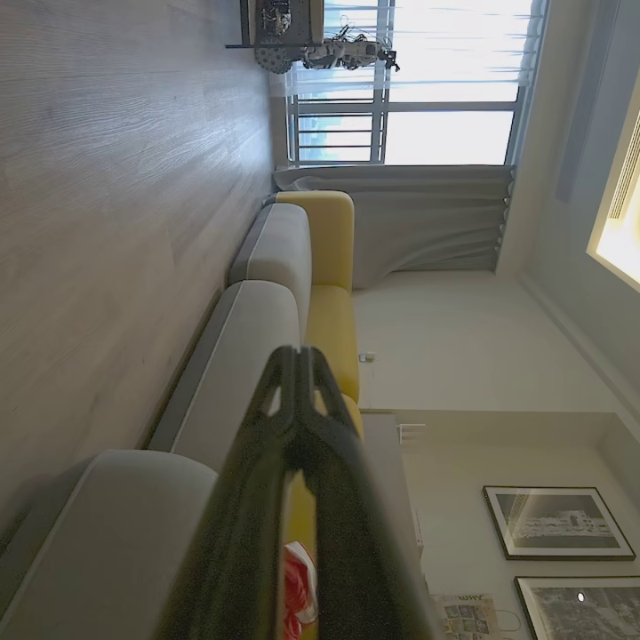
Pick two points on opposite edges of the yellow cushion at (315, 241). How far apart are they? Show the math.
True size ≈ 67.0 cm
Endpoints: (315, 191), (315, 284)
Size in the image = 284 - 191 = 93 px
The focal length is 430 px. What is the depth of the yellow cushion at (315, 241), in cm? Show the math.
Distance from the camera = focal length · true size / size in the image = 430 · 67.0 / 93 = 309.8 cm
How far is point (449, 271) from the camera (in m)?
4.204
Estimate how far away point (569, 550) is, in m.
2.085
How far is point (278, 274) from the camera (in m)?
2.055
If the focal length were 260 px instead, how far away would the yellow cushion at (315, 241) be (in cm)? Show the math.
Distance from the camera = focal length · true size / size in the image = 260 · 67.0 / 93 = 187.3 cm
